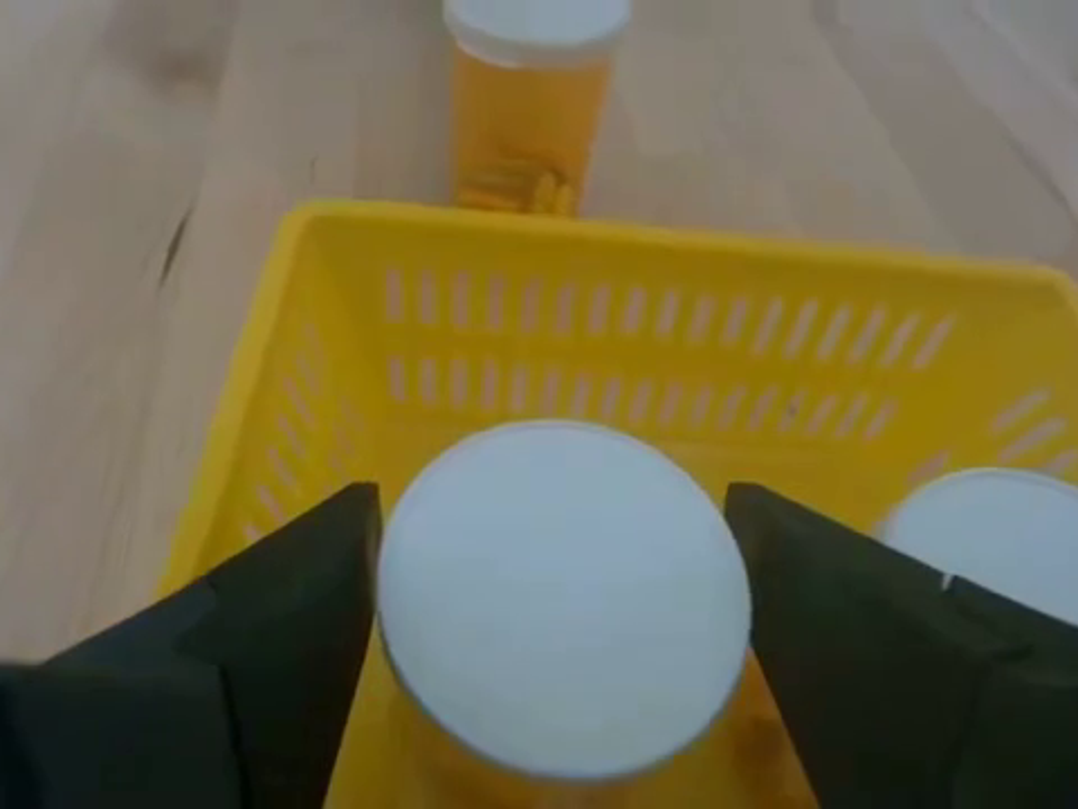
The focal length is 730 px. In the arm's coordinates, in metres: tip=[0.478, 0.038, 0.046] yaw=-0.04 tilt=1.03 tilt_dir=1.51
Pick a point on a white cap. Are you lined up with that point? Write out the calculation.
White cap: pixel (567, 580)
Where the gripper would land, going straight down: (563, 527)
Gap right in the image ≈ -0.002 m
Gap up in the image ≈ -0.015 m
Image right, in the arm's axes = (cos(yaw), sin(yaw)) = (cos(-0.04), sin(-0.04)) = (0.999, -0.040)
Image up, in the arm's axes = (-sin(yaw), cos(yaw)) = (0.040, 0.999)
Move = gap right × image right + gap up × image up = -0.002 × (0.999, -0.040) + (-0.015) × (0.040, 0.999) = (-0.003, -0.015) m
Target = tip + move = (0.478, 0.038) + (-0.003, -0.015) = (0.475, 0.023) m
Distance to move = √((-0.003)² + (-0.015)²) = 0.015 m
Lined up (within 0.02 m)? 0.015 < 0.02, so yes
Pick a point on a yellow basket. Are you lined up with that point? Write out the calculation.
Yellow basket: pixel (832, 371)
Where the gripper would land, going straight down: (563, 527)
Gap right in the image ≈ 0.064 m
Gap up in the image ≈ 0.052 m
Image right, in the arm's axes = (cos(yaw), sin(yaw)) = (cos(-0.04), sin(-0.04)) = (0.999, -0.040)
Image up, in the arm's axes = (-sin(yaw), cos(yaw)) = (0.040, 0.999)
Move = gap right × image right + gap up × image up = 0.064 × (0.999, -0.040) + 0.052 × (0.040, 0.999) = (0.066, 0.049) m
Target = tip + move = (0.478, 0.038) + (0.066, 0.049) = (0.544, 0.087) m
Distance to move = √(0.066² + 0.049²) = 0.082 m
Lined up (within 0.02 m)? 0.082 ≥ 0.02, so no
